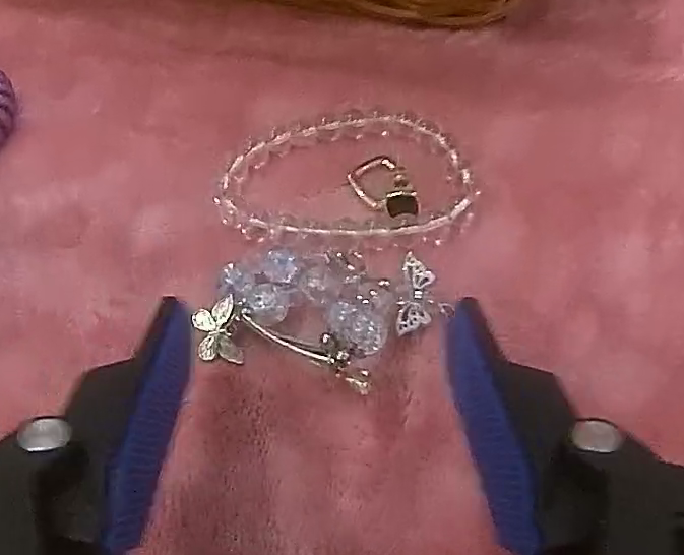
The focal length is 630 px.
Which is further into the scene, the surface at <219, 222> or the surface at <60, 10>? The surface at <60, 10>.
camera to the surface at <82, 429> distance pls
I need it in centimeters. 8.3 centimetres.
Is the surface at <188, 206> more distant from the camera than 26 centimetres? (yes/no) No.
